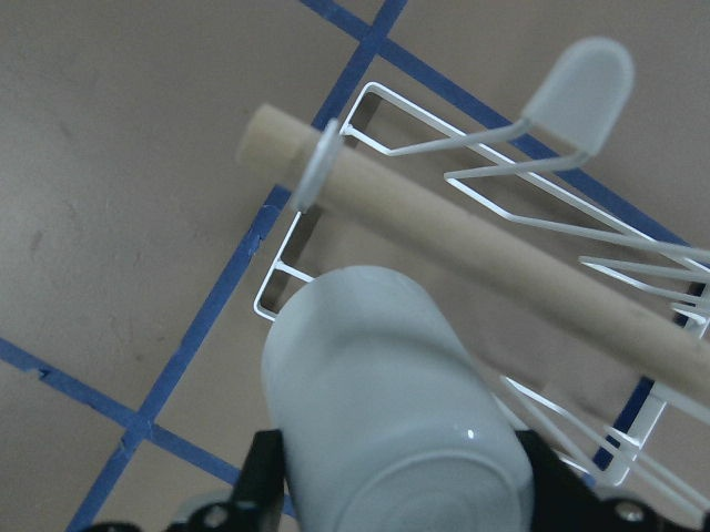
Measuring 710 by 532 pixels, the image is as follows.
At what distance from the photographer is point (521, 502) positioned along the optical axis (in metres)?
0.126

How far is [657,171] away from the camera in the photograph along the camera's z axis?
289 mm

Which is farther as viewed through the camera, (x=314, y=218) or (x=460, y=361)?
(x=314, y=218)

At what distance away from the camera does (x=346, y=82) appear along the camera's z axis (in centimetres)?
27.1

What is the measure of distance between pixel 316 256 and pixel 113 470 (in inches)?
6.27

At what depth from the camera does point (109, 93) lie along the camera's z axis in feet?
0.862

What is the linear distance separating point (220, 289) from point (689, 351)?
0.220 metres

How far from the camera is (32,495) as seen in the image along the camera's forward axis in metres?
0.275

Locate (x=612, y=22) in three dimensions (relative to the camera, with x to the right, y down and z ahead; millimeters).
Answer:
(140, -134, 281)

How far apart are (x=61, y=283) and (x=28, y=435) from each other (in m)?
0.084

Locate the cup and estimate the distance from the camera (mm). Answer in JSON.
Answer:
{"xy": [388, 399], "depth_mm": 124}

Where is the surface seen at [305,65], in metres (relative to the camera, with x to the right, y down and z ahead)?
(-0.027, -0.105, 0.269)

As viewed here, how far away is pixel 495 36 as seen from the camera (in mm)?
277

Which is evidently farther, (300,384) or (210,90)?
(210,90)

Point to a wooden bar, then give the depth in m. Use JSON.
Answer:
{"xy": [498, 261], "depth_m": 0.104}

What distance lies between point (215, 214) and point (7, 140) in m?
0.110

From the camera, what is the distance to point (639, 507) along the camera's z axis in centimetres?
10.6

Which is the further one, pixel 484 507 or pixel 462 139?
pixel 462 139

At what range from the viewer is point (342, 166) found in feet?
0.323
